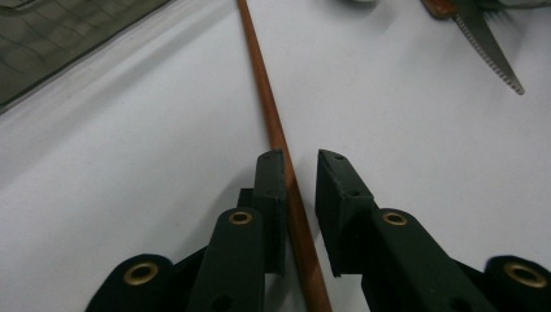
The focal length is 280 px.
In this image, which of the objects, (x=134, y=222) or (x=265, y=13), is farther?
(x=265, y=13)

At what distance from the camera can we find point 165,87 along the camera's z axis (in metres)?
0.13

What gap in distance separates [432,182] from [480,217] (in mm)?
24

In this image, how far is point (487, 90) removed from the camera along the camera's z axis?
157mm

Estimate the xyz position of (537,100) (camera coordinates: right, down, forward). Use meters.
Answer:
(0.146, -0.031, 0.157)

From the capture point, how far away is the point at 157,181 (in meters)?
0.11

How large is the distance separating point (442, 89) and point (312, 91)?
2.89 inches

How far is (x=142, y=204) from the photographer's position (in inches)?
4.23

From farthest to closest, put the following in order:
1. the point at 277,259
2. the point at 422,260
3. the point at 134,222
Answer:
the point at 134,222
the point at 277,259
the point at 422,260

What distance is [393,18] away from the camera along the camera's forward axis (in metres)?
0.18

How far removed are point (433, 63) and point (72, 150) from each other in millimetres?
188

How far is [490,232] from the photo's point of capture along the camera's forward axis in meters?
0.12

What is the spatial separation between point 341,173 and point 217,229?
0.128ft

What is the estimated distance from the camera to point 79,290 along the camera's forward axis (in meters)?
0.09

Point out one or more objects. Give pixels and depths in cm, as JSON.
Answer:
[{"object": "chopstick", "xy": [263, 78], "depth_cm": 14.1}]

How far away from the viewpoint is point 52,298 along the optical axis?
0.09m

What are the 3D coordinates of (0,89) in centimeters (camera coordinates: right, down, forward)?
(-11.0, -2.7, 11.2)

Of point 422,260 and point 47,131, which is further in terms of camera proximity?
point 47,131
